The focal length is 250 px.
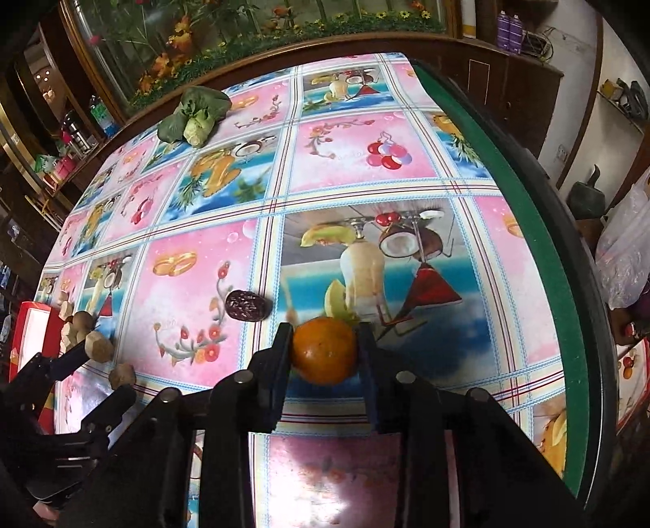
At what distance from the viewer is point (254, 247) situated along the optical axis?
0.174m

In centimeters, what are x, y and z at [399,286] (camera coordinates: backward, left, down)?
(-13.9, -4.4, 1.1)

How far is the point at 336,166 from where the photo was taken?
8.00 inches

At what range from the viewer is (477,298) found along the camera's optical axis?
0.123 metres

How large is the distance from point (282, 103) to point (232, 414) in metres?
0.376

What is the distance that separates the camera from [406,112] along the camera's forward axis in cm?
23.7

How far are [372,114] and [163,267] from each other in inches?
10.60

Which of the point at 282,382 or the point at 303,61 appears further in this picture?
the point at 303,61

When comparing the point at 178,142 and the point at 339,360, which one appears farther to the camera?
the point at 178,142

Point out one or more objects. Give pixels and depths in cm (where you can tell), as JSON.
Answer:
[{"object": "small orange", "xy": [324, 351], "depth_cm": 10.2}, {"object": "dark red date", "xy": [246, 306], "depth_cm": 13.8}, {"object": "plastic bag", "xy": [626, 260]}]

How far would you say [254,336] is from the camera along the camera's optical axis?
0.141 m

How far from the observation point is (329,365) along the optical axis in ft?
0.330

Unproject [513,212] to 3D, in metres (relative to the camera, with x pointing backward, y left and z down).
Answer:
(-0.145, -0.145, -0.042)

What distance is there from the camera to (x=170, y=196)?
0.243 metres

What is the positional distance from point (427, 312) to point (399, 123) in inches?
8.05

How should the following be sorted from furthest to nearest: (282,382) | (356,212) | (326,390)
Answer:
(356,212) > (326,390) > (282,382)

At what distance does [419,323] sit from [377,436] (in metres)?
0.064

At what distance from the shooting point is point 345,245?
0.523ft
